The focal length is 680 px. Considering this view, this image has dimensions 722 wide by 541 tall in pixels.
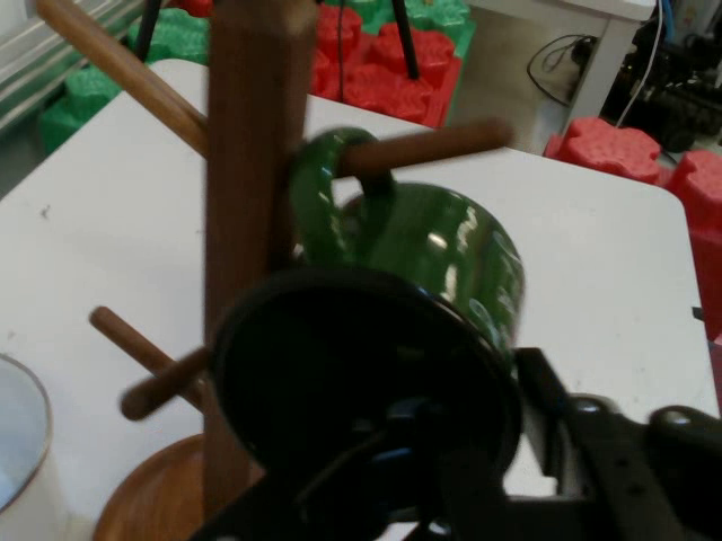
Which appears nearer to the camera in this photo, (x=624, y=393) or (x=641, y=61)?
(x=624, y=393)

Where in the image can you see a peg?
(417, 148)

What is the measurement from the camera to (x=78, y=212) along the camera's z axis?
600mm

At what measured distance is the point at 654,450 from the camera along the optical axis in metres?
0.136

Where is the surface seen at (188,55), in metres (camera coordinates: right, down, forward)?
(-0.232, -0.288, 0.922)

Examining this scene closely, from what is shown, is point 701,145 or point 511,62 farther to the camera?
point 511,62

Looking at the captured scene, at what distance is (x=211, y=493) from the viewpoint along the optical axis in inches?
12.35

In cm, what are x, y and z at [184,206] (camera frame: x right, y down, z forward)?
(-16.2, -5.8, 62.7)

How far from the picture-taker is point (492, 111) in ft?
7.475

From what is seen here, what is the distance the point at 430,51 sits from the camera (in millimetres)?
1064

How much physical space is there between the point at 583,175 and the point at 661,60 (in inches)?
64.29

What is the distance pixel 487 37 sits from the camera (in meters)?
2.698

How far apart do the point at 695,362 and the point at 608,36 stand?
876mm

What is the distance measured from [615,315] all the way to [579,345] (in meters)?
0.059

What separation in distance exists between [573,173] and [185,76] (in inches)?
17.99

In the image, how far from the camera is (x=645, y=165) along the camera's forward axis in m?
0.887

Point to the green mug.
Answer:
[451,249]

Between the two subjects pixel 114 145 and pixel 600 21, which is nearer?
pixel 114 145

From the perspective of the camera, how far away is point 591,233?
68.5 cm
